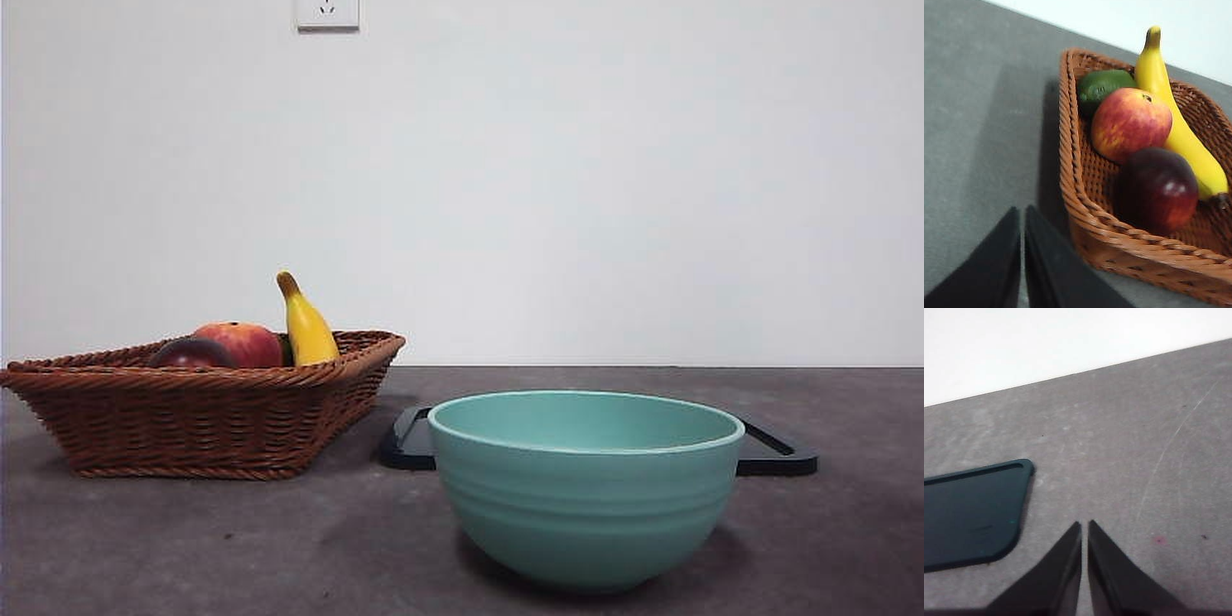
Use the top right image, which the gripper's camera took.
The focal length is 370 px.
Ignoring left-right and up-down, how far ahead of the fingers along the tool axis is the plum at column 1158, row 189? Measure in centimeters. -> Looks like 13.5 centimeters.
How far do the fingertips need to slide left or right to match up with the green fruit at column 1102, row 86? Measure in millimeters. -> About 82 millimeters right, I think.
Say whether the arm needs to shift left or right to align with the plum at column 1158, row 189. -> I'm going with right.
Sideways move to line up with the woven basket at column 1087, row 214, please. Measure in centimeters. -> 3.7 centimeters right, more or less.
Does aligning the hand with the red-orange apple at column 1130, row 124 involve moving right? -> Yes.
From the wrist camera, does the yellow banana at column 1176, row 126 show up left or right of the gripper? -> That's right.
